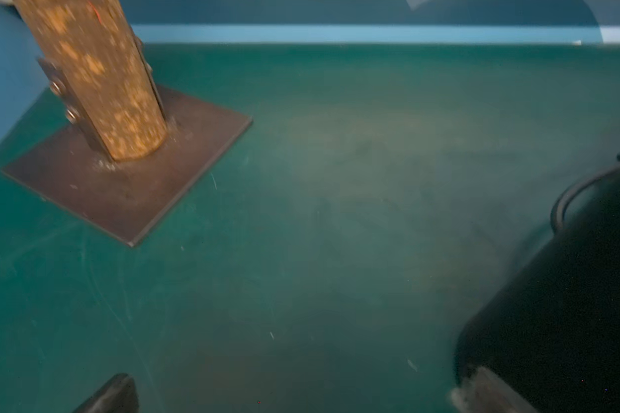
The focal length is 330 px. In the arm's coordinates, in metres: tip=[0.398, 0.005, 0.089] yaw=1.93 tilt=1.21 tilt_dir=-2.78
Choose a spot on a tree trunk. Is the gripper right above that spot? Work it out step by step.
Tree trunk: at (62, 7)
Going straight down, the gripper lands at: (306, 410)
Offset right in the image ≈ -0.128 m
Offset up in the image ≈ 0.153 m
Image right, in the arm's axes = (cos(yaw), sin(yaw)) = (cos(1.93), sin(1.93)) = (-0.352, 0.936)
Image up, in the arm's axes = (-sin(yaw), cos(yaw)) = (-0.936, -0.352)
Move = offset right * image right + offset up * image up = -0.128 * (-0.352, 0.936) + 0.153 * (-0.936, -0.352) = (-0.098, -0.174) m
Target = tip + move = (0.398, 0.005) + (-0.098, -0.174) = (0.300, -0.169) m
Distance to move = sqrt((-0.098)^2 + (-0.174)^2) = 0.200 m
Lined up (within 0.02 m)? 0.200 >= 0.02, so no
